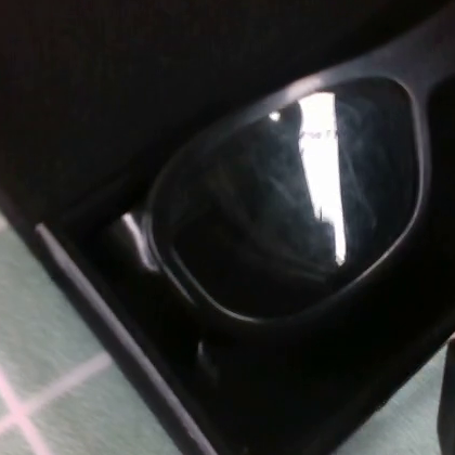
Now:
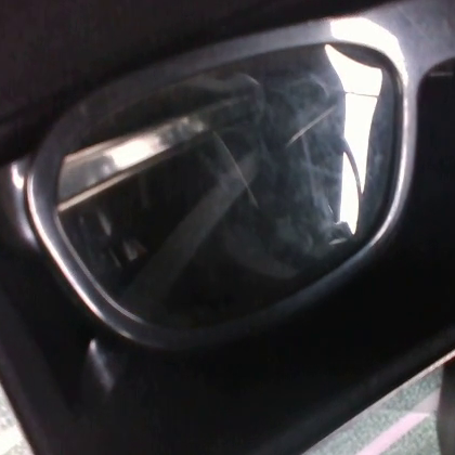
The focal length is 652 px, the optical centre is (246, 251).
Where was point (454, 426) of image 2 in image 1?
on the gripper
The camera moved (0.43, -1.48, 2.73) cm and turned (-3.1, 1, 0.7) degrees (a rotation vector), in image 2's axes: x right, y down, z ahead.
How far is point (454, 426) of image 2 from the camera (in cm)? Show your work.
In image 1: it moves with the camera, so can't triangulate
Estimated depth ≈ 10.6 cm
